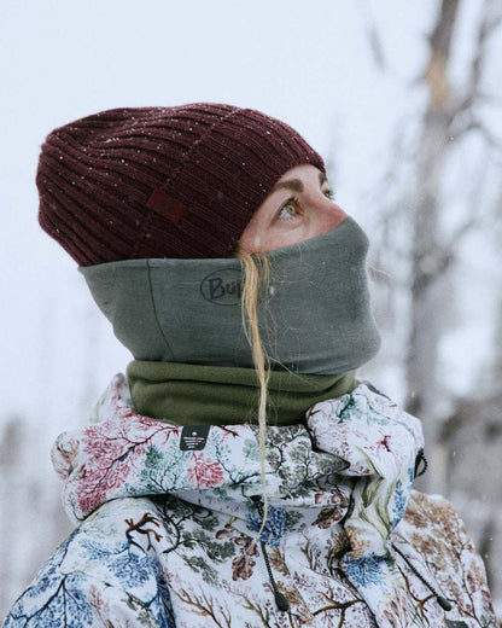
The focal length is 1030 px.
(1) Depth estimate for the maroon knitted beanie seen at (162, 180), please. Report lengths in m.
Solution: 0.849
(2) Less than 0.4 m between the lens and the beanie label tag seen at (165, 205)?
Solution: no
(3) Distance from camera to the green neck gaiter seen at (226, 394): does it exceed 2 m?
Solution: no
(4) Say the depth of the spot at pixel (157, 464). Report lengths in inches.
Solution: 30.5
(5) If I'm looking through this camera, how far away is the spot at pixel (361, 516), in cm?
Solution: 80.9
